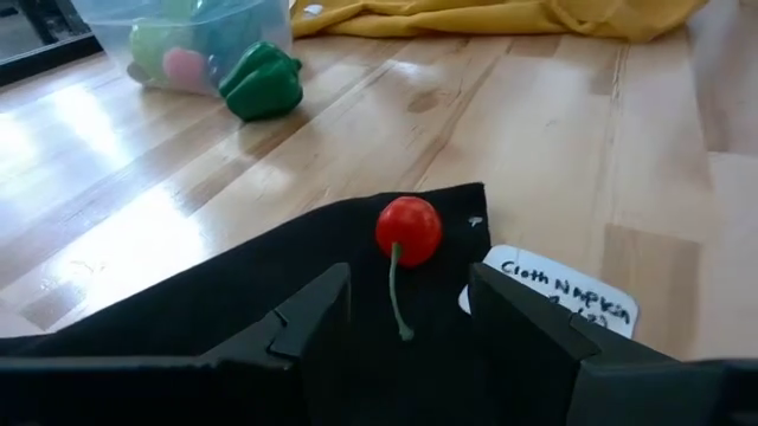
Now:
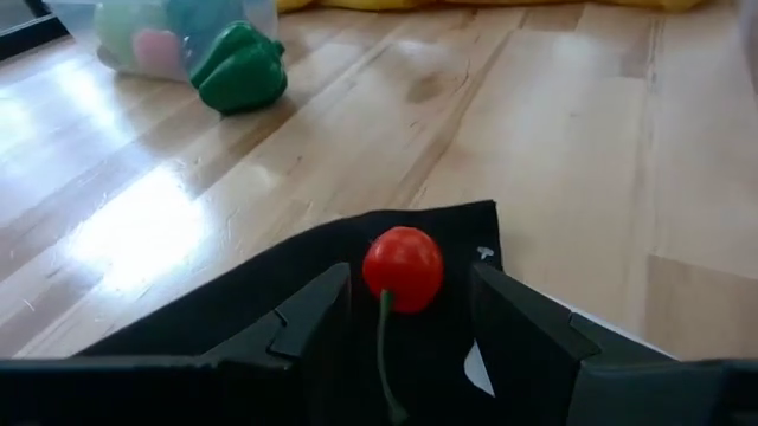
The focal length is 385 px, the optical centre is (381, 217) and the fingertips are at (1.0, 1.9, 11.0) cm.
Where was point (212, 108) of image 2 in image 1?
[235, 115]
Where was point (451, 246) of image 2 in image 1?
[448, 217]
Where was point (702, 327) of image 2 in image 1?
[646, 275]
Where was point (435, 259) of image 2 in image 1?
[435, 223]
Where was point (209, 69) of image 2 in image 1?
[236, 81]
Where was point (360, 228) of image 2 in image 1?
[372, 204]
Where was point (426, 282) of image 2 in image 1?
[428, 238]
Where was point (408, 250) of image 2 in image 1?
[413, 213]
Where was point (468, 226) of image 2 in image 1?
[461, 202]
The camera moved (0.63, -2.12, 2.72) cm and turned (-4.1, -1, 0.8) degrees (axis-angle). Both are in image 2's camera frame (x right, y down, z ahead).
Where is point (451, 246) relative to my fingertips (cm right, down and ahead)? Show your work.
In image 1: (448, 217)
Lens distortion: small
Without the rotation = (448, 217) rotated by (4.1, 1, -0.8) degrees = (455, 188)
Disparity in y = 188 - 246 = -58 px
Pixels from centre = 188 - 217 = -29 px
Depth = (focal length × move down - pixels from centre × move ahead) / disparity = (385 × (-2.12) - (-29) × 2.72) / (-58) = (-816.2 - (-78.88)) / (-58) = -737.32 / (-58) = 12.7 cm
Right of the camera = (x - centre x) × depth / focal length = (451 - 381) × 12.7 / 385 = 2.3 cm
Down from the camera = (y - centre y) × depth / focal length = (246 - 217) × 12.7 / 385 = 1.0 cm
From the fingertips = (right, down, depth) - fingertips = (2.3, 1.0, 12.7) - (1.0, 1.9, 11.0) = (1.3, -0.9, 1.7) cm
Between the fingers? no
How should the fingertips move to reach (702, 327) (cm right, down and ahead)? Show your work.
In image 1: (646, 275)
Lens distortion: small
Without the rotation = (646, 275) rotated by (4.1, 1, -0.8) degrees = (654, 244)
Disparity in y = 244 - 327 = -83 px
Pixels from centre = 244 - 217 = 27 px
Depth = (focal length × move down - pixels from centre × move ahead) / disparity = (385 × (-2.12) - 27 × 2.72) / (-83) = (-816.2 - 73.44) / (-83) = -889.64 / (-83) = 10.7 cm
Right of the camera ≈ 9.1 cm
Down from the camera ≈ 3.1 cm
From the fingertips = (right, down, depth) - fingertips = (9.1, 3.1, 10.7) - (1.0, 1.9, 11.0) = (8.1, 1.2, -0.3) cm
Between the fingers? no
